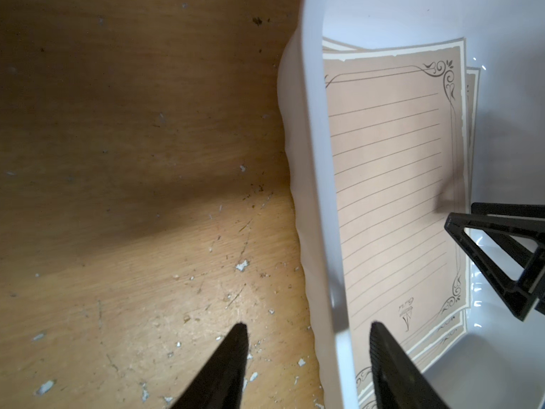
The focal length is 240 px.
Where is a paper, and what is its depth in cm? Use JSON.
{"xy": [395, 93], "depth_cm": 17.9}
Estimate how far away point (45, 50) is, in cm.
9.7
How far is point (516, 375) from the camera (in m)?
0.243
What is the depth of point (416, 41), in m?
0.178
